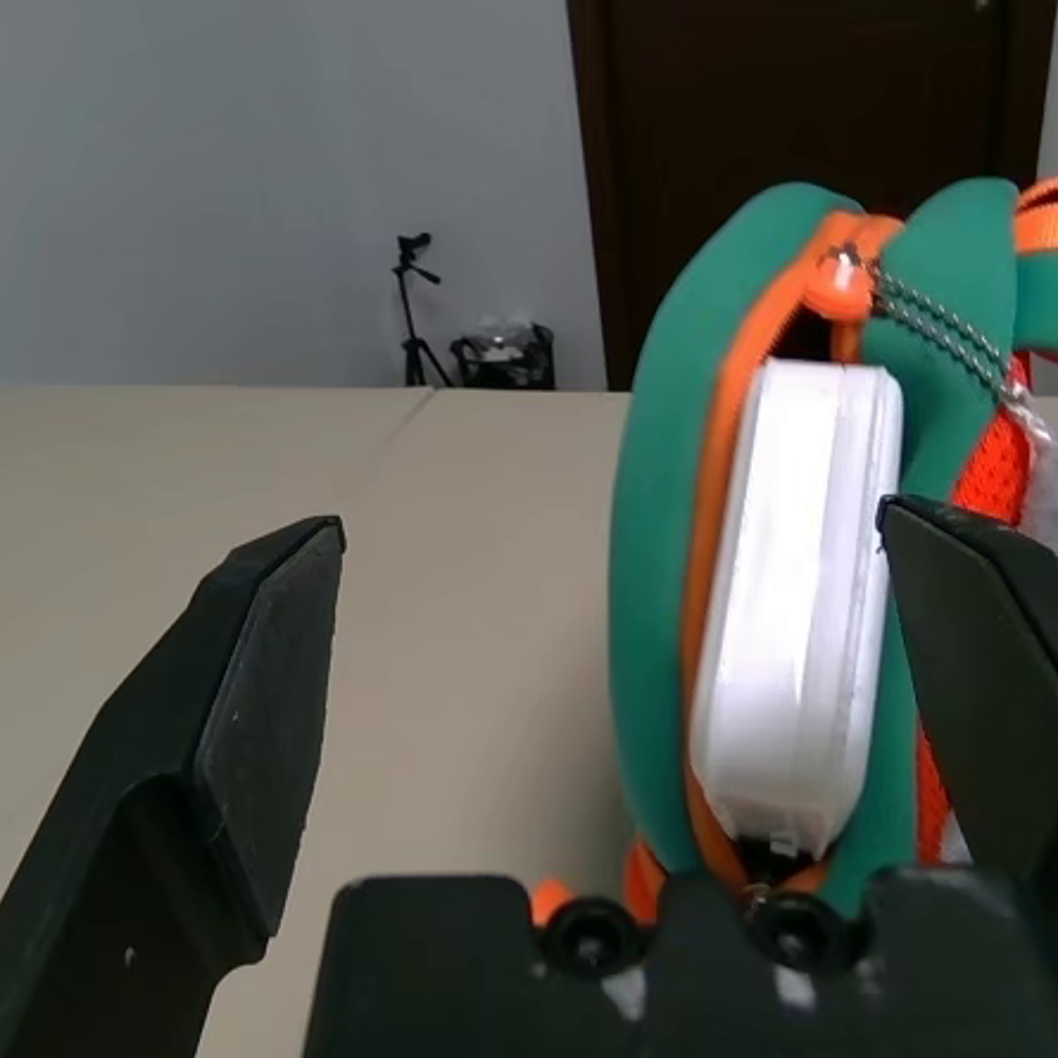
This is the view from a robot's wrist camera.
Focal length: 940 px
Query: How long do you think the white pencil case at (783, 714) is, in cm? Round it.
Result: Looks like 10 centimeters.
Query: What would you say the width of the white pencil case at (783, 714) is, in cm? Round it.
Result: About 3 centimeters across.
